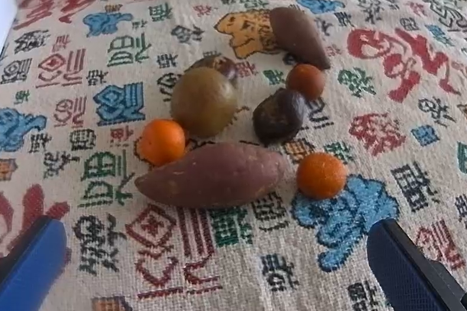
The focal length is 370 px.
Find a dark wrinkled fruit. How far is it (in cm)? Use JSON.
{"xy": [280, 114], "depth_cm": 25.5}
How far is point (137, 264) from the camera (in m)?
0.205
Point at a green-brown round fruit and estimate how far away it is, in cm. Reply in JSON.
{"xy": [203, 100], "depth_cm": 25.4}
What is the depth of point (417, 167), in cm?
24.8
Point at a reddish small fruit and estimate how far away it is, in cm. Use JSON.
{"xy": [306, 80], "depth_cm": 28.8}
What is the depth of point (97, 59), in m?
0.357
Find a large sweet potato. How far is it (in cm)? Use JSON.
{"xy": [212, 176], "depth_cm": 21.4}
